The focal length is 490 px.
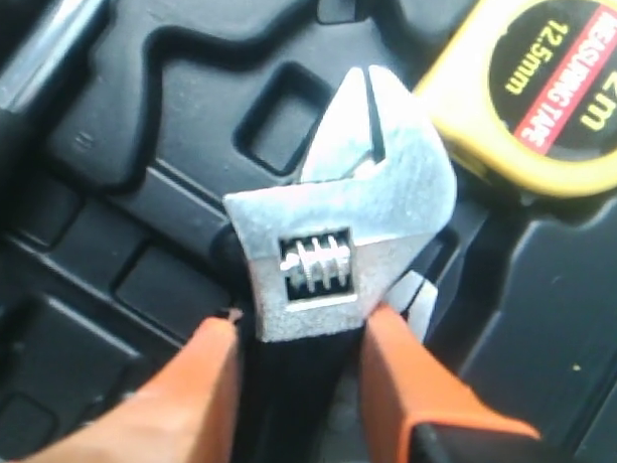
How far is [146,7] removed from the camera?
0.358 ft

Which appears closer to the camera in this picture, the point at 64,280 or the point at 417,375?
the point at 417,375

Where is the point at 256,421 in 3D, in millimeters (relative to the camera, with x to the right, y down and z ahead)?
(-13, 45, 122)

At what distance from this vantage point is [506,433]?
7.2 cm

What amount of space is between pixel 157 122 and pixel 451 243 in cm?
7.9

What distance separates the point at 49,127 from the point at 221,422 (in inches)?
3.12

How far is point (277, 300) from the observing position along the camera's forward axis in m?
0.111

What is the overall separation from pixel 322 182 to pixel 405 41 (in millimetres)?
38

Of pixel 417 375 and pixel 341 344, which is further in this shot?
pixel 341 344

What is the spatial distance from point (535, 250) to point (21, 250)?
0.121m

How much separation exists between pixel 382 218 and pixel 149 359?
65mm

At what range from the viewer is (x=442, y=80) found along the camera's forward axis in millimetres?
104

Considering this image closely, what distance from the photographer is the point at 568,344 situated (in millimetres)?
115

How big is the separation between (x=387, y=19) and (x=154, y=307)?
0.088 meters

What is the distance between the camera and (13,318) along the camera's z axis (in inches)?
4.67

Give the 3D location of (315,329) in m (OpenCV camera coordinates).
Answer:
(0.002, 0.022, 0.114)

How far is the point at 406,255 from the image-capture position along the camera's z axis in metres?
0.113

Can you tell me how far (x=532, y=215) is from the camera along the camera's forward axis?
0.392ft

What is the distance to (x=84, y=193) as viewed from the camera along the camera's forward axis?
0.388 ft

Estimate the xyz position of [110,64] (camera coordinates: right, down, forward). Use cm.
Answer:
(-4.5, -3.8, 11.1)
